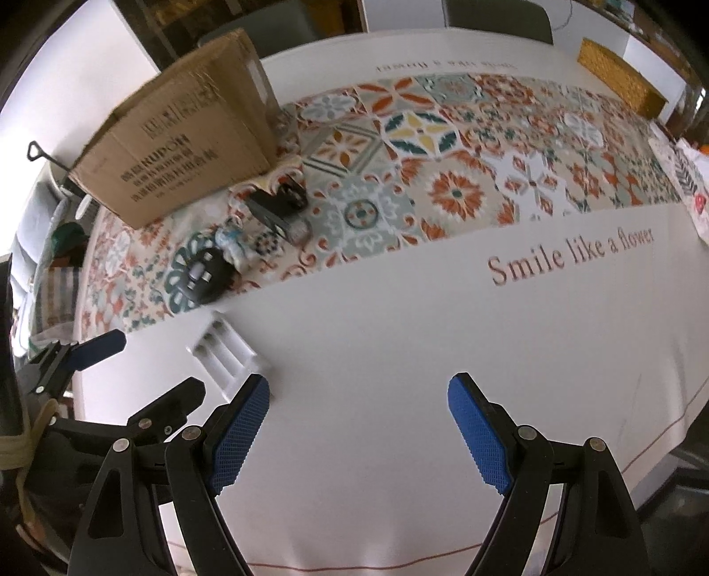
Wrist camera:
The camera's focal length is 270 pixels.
- Tell me the distance between the camera and the disc seen at <205, 275>.
- About 21.2 cm.
- does the camera sit more than 11 cm from the charger seen at <226, 350>
True or false?
- true
- The point at <496, 159> and the charger seen at <226, 350>: distance?
- My estimate is 32.3 cm.
- What is the direct line distance between the disc seen at <205, 275> and the point at <212, 267>?
- Around 1.0 cm, point to point.
- Could you tell me how far apart the point at <362, 153> and the point at <489, 452> really are?
- Roughly 27.9 cm in a straight line.
